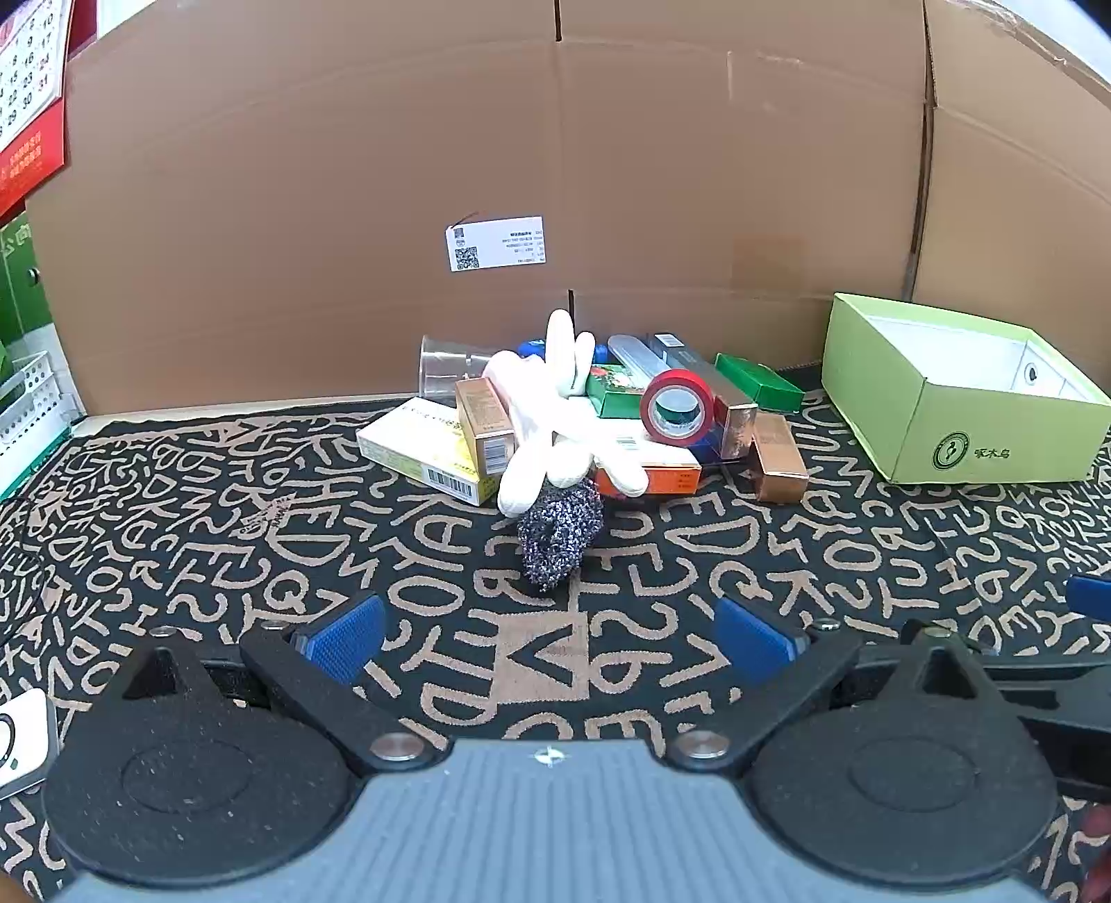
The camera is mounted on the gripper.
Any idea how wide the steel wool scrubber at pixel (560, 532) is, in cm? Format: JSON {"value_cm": 3.7}
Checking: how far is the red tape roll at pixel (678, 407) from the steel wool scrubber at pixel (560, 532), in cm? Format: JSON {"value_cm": 12.4}
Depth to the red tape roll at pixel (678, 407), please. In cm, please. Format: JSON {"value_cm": 32.5}
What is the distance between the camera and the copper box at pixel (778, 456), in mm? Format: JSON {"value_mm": 325}
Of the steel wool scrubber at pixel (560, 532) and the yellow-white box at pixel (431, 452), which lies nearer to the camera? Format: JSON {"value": "steel wool scrubber"}
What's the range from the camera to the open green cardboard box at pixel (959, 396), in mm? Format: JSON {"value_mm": 268}
